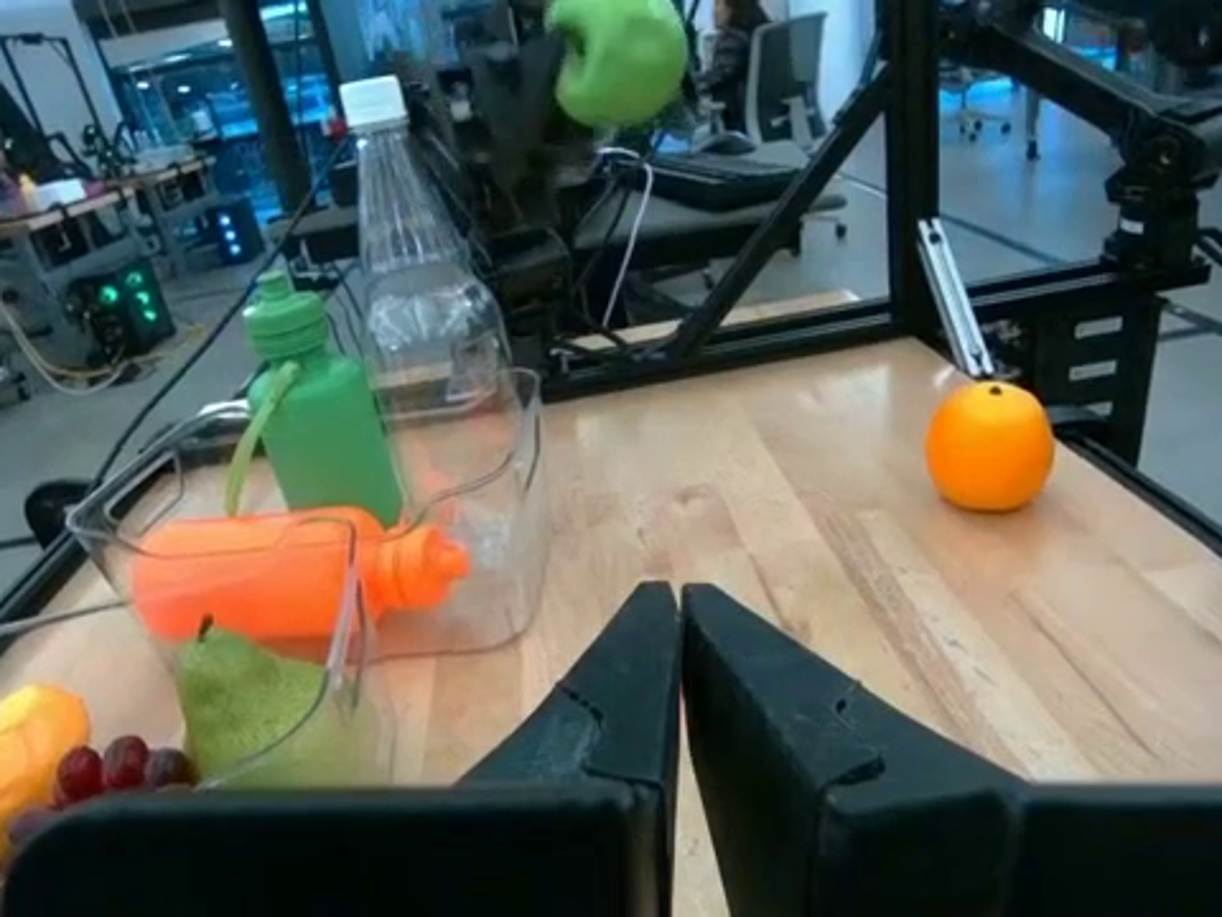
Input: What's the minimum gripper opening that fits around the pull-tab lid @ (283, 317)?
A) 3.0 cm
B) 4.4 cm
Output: B
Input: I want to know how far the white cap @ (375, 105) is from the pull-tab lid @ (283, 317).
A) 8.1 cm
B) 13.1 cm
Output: B
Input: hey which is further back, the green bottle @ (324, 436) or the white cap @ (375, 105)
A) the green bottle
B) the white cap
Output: A
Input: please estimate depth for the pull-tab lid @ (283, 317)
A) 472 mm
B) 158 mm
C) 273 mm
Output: A
